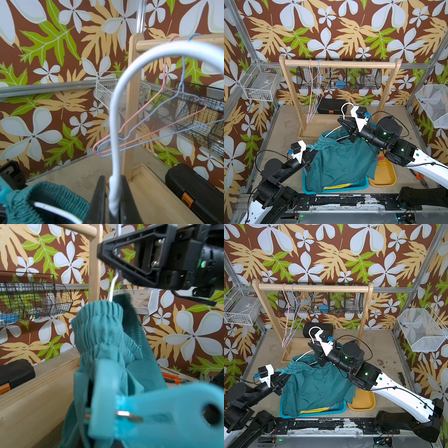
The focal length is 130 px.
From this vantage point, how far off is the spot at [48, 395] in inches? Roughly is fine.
around 20 inches
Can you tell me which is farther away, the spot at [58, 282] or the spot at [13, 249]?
the spot at [58, 282]
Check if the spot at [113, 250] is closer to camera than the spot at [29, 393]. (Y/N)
Y
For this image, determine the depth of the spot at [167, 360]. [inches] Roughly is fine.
around 33 inches
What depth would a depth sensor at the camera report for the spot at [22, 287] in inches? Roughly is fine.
around 21 inches
